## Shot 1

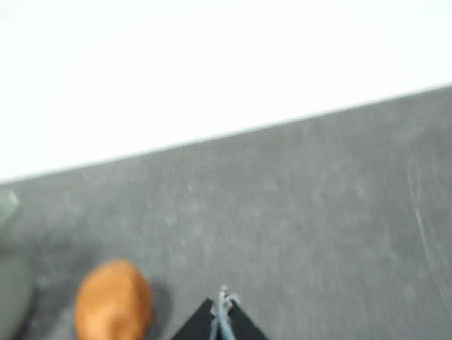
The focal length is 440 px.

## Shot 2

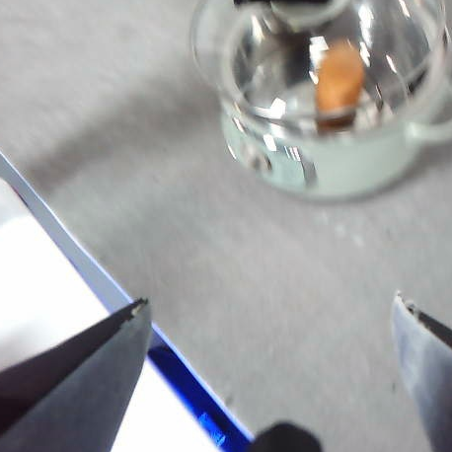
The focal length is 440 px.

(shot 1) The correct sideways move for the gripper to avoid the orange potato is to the right.
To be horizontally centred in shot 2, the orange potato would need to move left.
